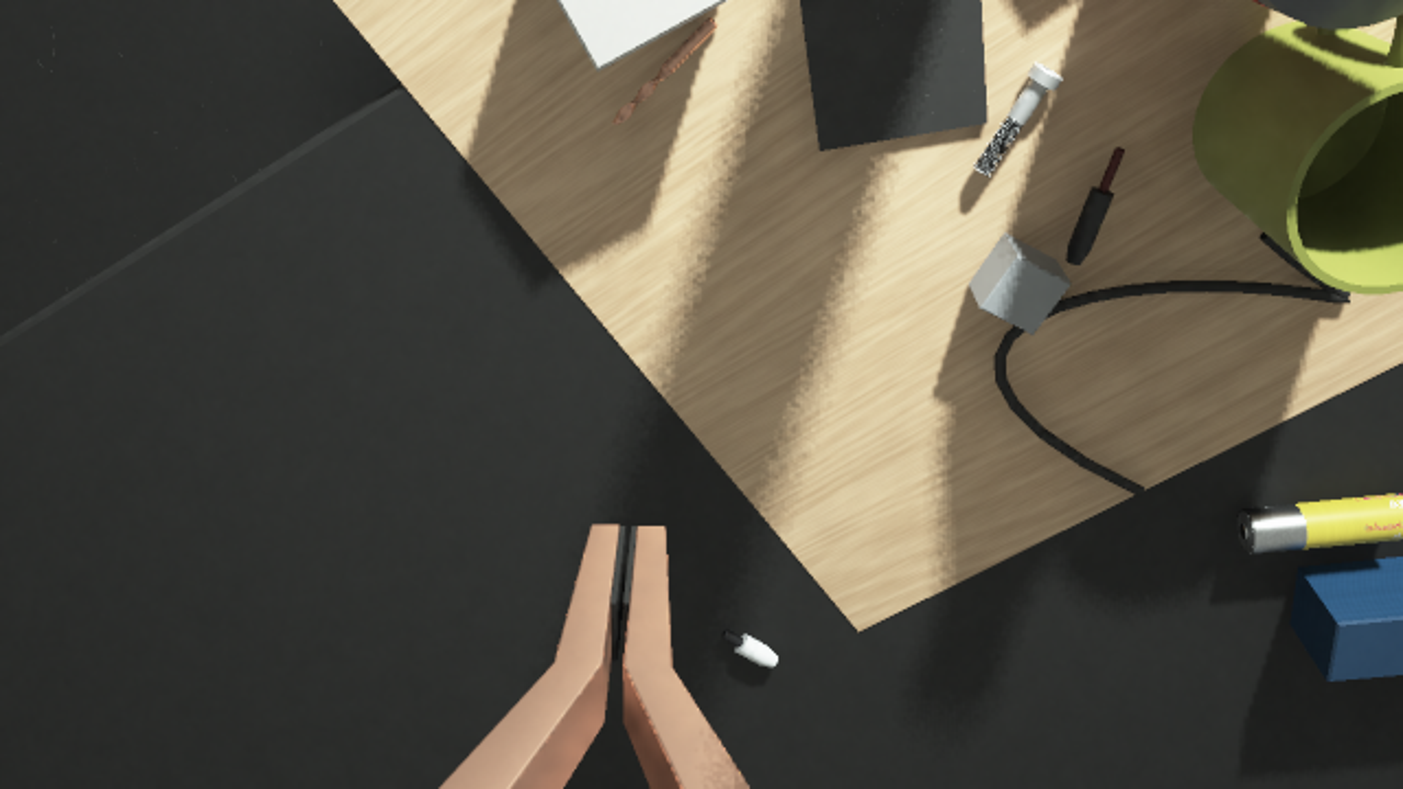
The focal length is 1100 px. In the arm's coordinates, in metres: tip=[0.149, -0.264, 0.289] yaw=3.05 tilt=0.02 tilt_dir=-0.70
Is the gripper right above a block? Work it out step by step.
Block: at (1018, 283)
Spot straight below the gripper: (693, 77)
Offset right in the image: about 0.132 m
Offset up in the image: about -0.071 m
Image right, in the arm's axes = (cos(yaw), sin(yaw)) = (cos(3.05), sin(3.05)) = (-0.996, 0.091)
Image up, in the arm's axes = (-sin(yaw), cos(yaw)) = (-0.091, -0.996)
Move = offset right * image right + offset up * image up = 0.132 * (-0.996, 0.091) + (-0.071) * (-0.091, -0.996) = (-0.125, 0.083) m
Target = tip + move = (0.149, -0.264) + (-0.125, 0.083) = (0.024, -0.181) m
Distance to move = sqrt((-0.125)^2 + 0.083^2) = 0.150 m
Lined up (within 0.02 m)? 0.150 >= 0.02, so no
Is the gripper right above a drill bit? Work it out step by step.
Drill bit: at (667, 69)
Spot straight below the gripper: (693, 77)
Offset right in the image: about -0.009 m
Offset up in the image: about 0.003 m
Image right, in the arm's axes = (cos(yaw), sin(yaw)) = (cos(3.05), sin(3.05)) = (-0.996, 0.091)
Image up, in the arm's axes = (-sin(yaw), cos(yaw)) = (-0.091, -0.996)
Move = offset right * image right + offset up * image up = -0.009 * (-0.996, 0.091) + 0.003 * (-0.091, -0.996) = (0.009, -0.004) m
Target = tip + move = (0.149, -0.264) + (0.009, -0.004) = (0.158, -0.268) m
Distance to move = sqrt(0.009^2 + (-0.004)^2) = 0.010 m
Lined up (within 0.02 m)? 0.010 < 0.02, so yes
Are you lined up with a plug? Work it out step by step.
Plug: at (1092, 213)
Spot straight below the gripper: (693, 77)
Offset right in the image: about 0.162 m
Offset up in the image: about -0.046 m
Image right, in the arm's axes = (cos(yaw), sin(yaw)) = (cos(3.05), sin(3.05)) = (-0.996, 0.091)
Image up, in the arm's axes = (-sin(yaw), cos(yaw)) = (-0.091, -0.996)
Move = offset right * image right + offset up * image up = 0.162 * (-0.996, 0.091) + (-0.046) * (-0.091, -0.996) = (-0.157, 0.061) m
Target = tip + move = (0.149, -0.264) + (-0.157, 0.061) = (-0.008, -0.203) m
Distance to move = sqrt((-0.157)^2 + 0.061^2) = 0.168 m
Lined up (within 0.02 m)? 0.168 >= 0.02, so no
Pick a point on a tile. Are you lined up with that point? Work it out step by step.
Tile: at (893, 69)
Spot straight below the gripper: (693, 77)
Offset right in the image: about 0.077 m
Offset up in the image: about 0.006 m
Image right, in the arm's axes = (cos(yaw), sin(yaw)) = (cos(3.05), sin(3.05)) = (-0.996, 0.091)
Image up, in the arm's axes = (-sin(yaw), cos(yaw)) = (-0.091, -0.996)
Move = offset right * image right + offset up * image up = 0.077 * (-0.996, 0.091) + 0.006 * (-0.091, -0.996) = (-0.077, 0.001) m
Target = tip + move = (0.149, -0.264) + (-0.077, 0.001) = (0.072, -0.263) m
Distance to move = sqrt((-0.077)^2 + 0.001^2) = 0.077 m
Lined up (within 0.02 m)? 0.077 >= 0.02, so no
